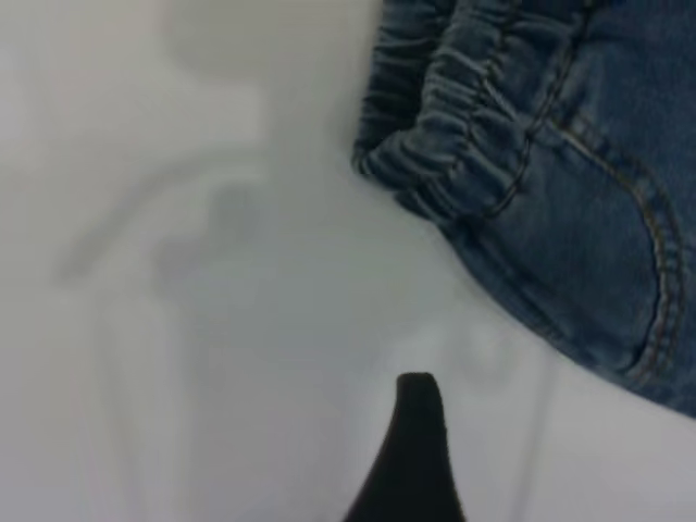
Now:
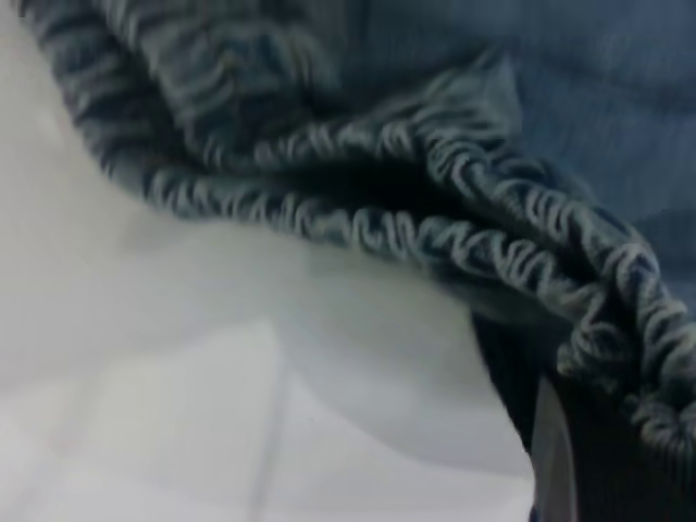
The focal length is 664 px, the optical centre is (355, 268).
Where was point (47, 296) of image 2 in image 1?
[475, 314]
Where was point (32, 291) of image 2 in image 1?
[466, 310]
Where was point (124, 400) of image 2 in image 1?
[513, 402]
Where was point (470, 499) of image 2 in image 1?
out of view
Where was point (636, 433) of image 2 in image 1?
on the gripper
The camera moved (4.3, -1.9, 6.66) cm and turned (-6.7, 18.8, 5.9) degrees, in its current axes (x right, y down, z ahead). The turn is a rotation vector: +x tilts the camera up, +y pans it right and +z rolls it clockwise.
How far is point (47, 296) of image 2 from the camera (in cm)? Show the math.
Match in image 1: (475, 314)
Lens distortion: small
Corrected for the turn = (475, 314) rotated by (6.7, -18.8, -5.9) degrees = (255, 234)
Shift in x = 255 - 47 = 208 px
Pixels from centre = 255 - 355 = -100 px
Depth = (focal length · move right - pixels from centre · move ahead) / shift = (664 · 4.3 - (-100) · 6.66) / 208 = (2855.2 - (-666)) / 208 = 3521.2 / 208 = 16.9 cm
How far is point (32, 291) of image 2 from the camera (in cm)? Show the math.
Match in image 1: (466, 310)
Lens distortion: small
Corrected for the turn = (466, 310) rotated by (6.7, -18.8, -5.9) degrees = (246, 231)
Shift in x = 246 - 32 = 214 px
Pixels from centre = 246 - 355 = -109 px
Depth = (focal length · move right - pixels from centre · move ahead) / shift = (664 · 4.3 - (-109) · 6.66) / 214 = (2855.2 - (-725.94)) / 214 = 3581.14 / 214 = 16.7 cm
